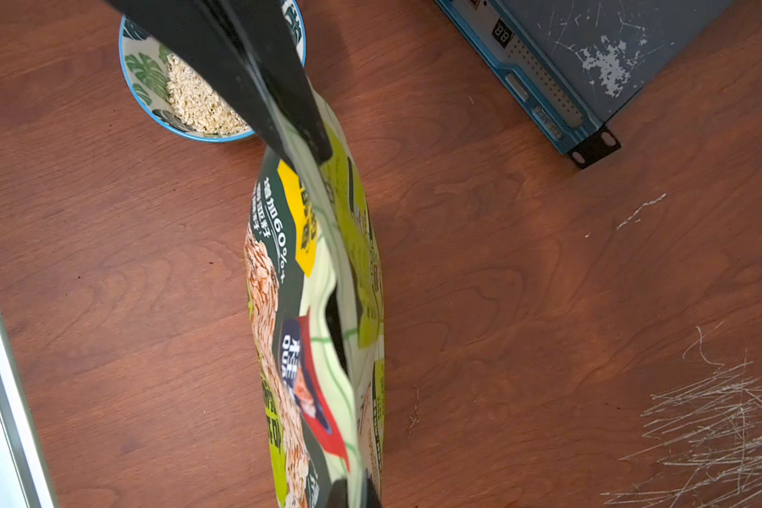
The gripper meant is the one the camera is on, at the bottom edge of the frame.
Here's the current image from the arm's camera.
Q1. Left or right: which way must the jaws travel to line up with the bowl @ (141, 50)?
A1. Left

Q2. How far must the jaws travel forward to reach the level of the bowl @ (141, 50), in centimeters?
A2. 22.4 centimeters

